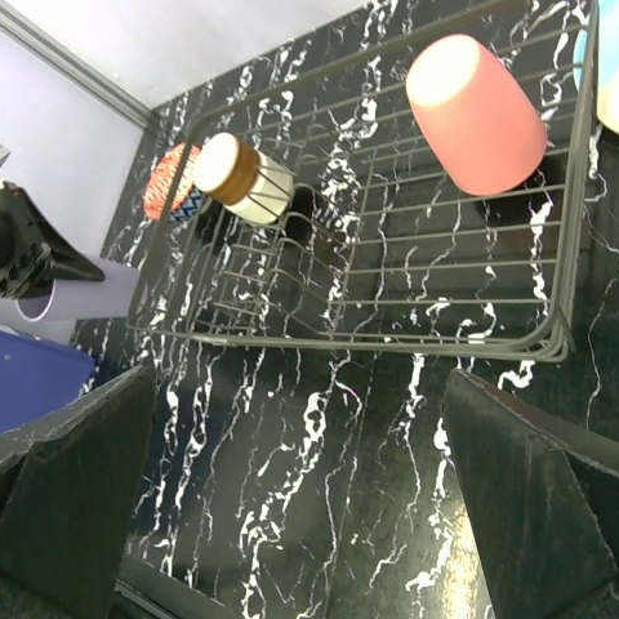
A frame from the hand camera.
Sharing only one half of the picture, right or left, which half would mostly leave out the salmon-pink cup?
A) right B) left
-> B) left
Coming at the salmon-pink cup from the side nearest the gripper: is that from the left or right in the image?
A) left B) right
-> A) left
